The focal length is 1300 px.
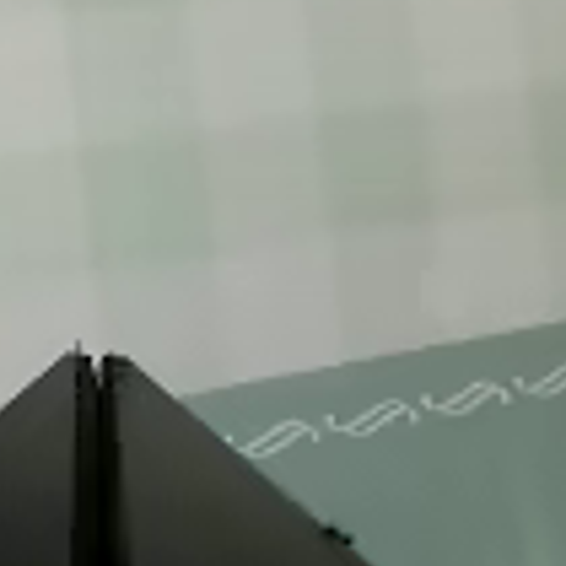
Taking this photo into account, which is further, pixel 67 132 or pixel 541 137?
pixel 541 137

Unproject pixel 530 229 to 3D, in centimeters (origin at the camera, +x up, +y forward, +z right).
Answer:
(1.8, 44.5, 8.2)

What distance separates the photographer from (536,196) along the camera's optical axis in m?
0.45

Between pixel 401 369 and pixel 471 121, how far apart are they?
0.09m

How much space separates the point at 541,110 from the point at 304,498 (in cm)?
15.1

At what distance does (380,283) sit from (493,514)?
0.09m

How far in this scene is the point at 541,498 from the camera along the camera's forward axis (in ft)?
1.48

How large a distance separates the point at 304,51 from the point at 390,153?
44 mm

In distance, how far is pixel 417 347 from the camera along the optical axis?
0.43m

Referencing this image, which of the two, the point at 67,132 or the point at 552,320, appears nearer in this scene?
the point at 67,132

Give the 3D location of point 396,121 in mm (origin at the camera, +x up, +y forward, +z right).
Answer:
(52, 422, 36)

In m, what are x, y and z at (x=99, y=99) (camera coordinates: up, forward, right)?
(0.055, 0.381, -0.054)

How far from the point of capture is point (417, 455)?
1.415ft

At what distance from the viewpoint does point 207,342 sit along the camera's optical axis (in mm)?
399

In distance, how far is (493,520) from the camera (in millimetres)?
444

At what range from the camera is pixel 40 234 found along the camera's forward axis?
376 mm

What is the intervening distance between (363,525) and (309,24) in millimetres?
160

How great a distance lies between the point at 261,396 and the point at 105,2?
130mm

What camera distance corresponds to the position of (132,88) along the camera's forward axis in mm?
385

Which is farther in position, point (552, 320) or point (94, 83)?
point (552, 320)

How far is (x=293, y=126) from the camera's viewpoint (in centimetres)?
40.8
